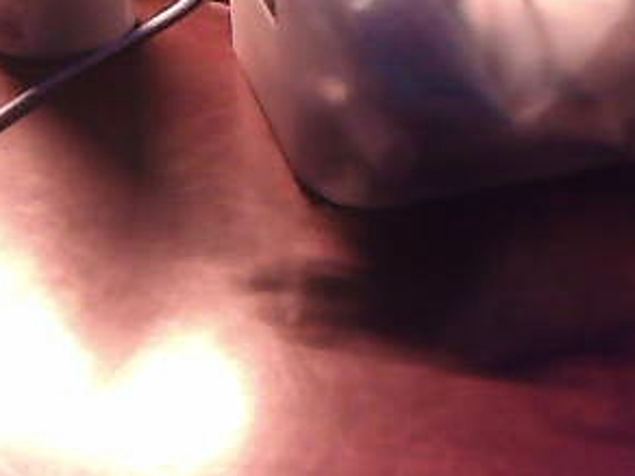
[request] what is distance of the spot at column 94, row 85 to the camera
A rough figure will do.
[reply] 41 centimeters.
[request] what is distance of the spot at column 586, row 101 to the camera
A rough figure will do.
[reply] 33 centimeters.
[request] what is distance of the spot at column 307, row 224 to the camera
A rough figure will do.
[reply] 33 centimeters.
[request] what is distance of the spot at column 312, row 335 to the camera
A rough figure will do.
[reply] 29 centimeters.
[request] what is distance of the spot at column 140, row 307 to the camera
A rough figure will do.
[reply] 30 centimeters.
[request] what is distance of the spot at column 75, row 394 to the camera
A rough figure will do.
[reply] 28 centimeters.
